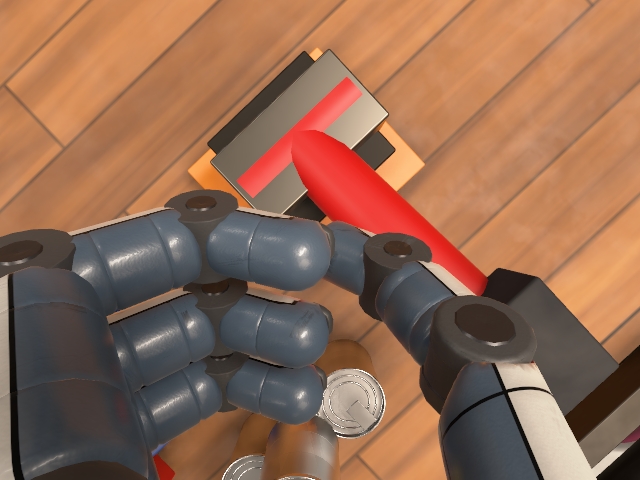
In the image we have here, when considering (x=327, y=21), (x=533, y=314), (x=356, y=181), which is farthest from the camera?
(x=327, y=21)

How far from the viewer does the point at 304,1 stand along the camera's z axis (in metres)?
0.425

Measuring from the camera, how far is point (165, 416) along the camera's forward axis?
0.101m

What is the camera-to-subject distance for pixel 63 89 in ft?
1.405

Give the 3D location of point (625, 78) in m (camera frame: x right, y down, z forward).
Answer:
(0.319, -0.169, 0.428)

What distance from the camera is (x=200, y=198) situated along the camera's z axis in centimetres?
9.2

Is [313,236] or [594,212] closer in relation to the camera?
[313,236]

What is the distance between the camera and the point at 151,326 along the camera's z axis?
0.090 m

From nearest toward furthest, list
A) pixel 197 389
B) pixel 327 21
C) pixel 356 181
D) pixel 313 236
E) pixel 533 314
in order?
pixel 313 236 → pixel 197 389 → pixel 533 314 → pixel 356 181 → pixel 327 21

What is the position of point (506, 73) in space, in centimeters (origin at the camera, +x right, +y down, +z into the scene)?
(19.5, -17.4, 42.8)

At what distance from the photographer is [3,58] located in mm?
427

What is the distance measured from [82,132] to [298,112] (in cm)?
28.5

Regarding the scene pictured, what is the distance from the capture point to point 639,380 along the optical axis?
406 mm

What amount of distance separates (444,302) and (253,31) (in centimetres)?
41.5

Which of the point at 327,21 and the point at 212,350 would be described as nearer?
the point at 212,350

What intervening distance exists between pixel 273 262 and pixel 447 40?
42.9 cm

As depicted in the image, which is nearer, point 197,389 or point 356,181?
point 197,389

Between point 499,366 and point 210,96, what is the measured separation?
16.47 inches

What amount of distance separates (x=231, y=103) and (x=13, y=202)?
0.253 m

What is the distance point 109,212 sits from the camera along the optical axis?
433mm

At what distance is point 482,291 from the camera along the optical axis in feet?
0.741

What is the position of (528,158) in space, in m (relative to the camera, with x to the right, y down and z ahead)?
(0.219, -0.086, 0.431)

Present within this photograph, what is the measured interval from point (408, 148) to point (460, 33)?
13.7 cm
